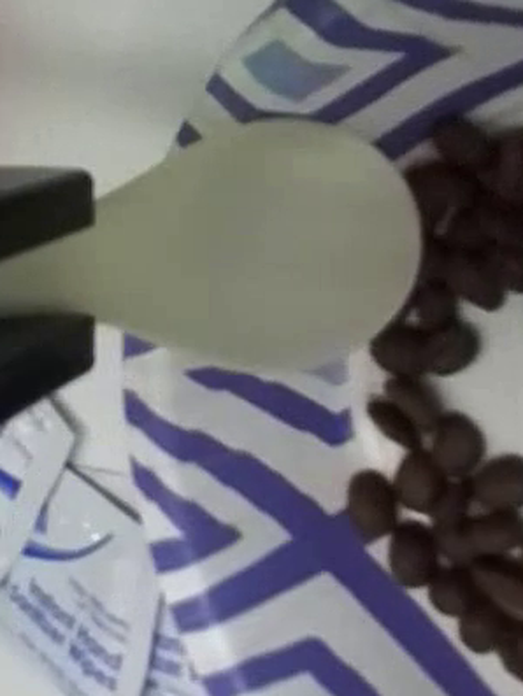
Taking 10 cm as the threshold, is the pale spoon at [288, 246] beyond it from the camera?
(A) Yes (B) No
A
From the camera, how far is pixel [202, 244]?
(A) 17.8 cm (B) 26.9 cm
A
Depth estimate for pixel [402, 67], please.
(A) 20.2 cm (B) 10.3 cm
A
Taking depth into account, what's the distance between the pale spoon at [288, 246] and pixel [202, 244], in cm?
1.3 cm
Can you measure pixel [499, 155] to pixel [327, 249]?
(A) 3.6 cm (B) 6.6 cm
A
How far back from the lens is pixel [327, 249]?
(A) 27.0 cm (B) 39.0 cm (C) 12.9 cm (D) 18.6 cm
D
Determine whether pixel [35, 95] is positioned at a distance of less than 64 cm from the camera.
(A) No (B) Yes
B
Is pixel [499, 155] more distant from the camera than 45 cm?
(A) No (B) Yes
A
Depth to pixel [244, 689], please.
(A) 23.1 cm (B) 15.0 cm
A
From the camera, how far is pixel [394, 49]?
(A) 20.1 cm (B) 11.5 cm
A
